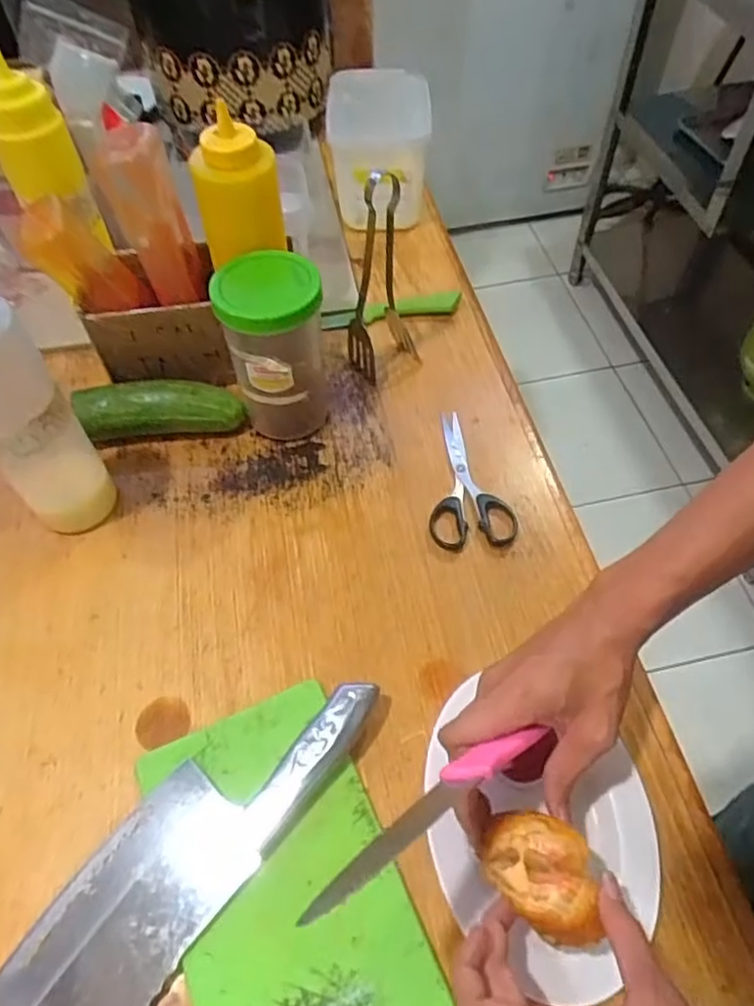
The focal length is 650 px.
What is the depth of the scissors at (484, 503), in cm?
59.5
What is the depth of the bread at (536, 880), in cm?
35.8
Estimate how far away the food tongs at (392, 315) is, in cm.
61.7
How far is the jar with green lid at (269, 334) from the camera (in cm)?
58.0
